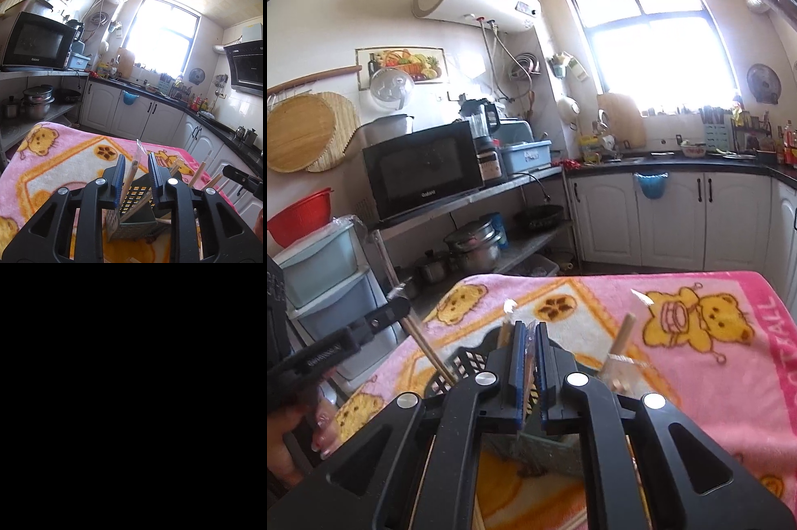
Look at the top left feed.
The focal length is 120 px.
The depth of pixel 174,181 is 3.1 inches.
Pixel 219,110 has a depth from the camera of 58.4 inches.
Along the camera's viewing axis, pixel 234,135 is 39.8 inches out.
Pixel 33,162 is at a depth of 10.8 inches.
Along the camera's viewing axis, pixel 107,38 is 59.4 inches out.
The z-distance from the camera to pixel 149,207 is 7.3 inches.
